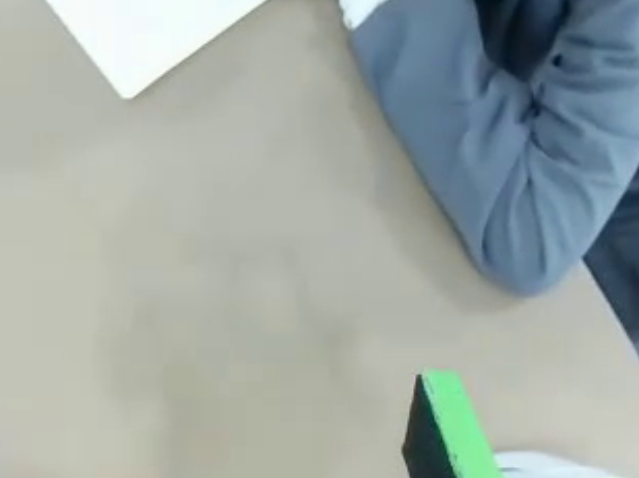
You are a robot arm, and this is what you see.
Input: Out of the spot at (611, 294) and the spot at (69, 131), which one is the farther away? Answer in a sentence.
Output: The spot at (611, 294) is more distant.
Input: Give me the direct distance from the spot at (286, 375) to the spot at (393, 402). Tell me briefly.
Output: Around 8.0 cm, point to point.
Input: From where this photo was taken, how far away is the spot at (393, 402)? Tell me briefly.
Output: 53.3 cm, roughly.
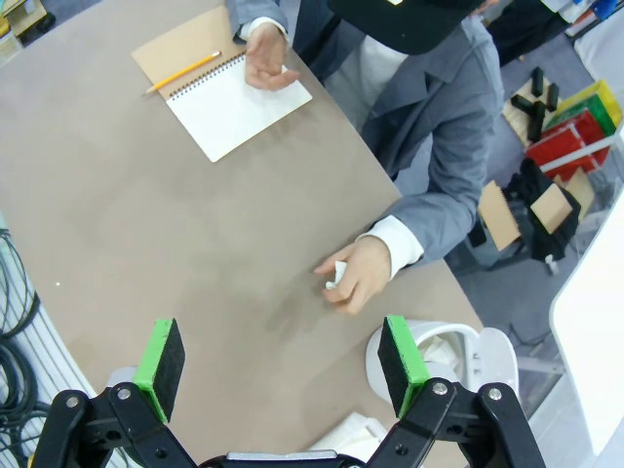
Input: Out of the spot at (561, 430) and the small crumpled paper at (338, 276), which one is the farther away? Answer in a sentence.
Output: The spot at (561, 430) is more distant.
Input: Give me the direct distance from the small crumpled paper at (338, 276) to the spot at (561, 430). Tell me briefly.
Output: Around 178.0 cm, point to point.
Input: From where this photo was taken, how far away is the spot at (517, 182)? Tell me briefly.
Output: 131.4 cm, roughly.
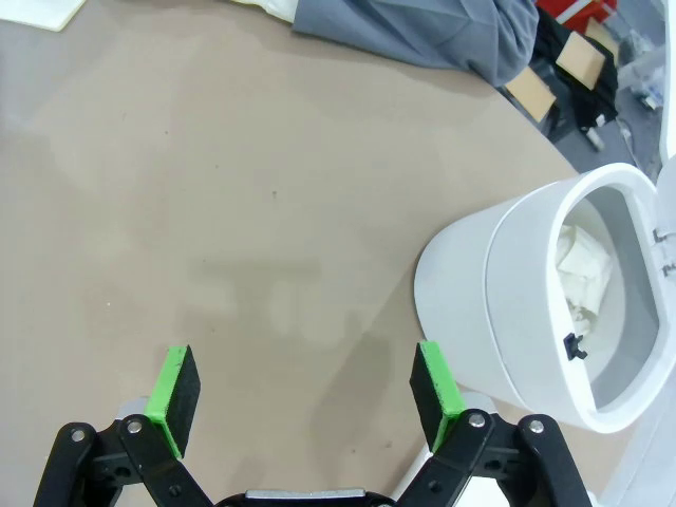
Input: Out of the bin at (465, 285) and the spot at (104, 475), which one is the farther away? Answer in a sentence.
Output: The bin at (465, 285) is more distant.
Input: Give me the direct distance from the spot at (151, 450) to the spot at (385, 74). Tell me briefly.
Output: Around 29.3 cm, point to point.
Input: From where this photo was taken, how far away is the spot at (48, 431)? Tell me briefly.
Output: 19.8 cm, roughly.
